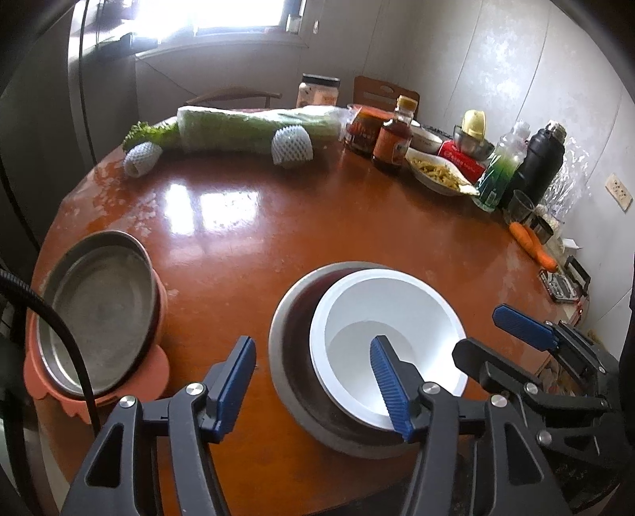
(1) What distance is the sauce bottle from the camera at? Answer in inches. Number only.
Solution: 14.4
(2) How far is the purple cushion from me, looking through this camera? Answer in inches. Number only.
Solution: purple cushion not visible
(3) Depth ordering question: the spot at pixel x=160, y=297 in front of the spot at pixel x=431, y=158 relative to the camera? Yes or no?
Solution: yes
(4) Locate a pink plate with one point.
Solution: x=151, y=369
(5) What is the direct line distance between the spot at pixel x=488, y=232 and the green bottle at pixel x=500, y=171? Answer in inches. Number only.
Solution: 5.6
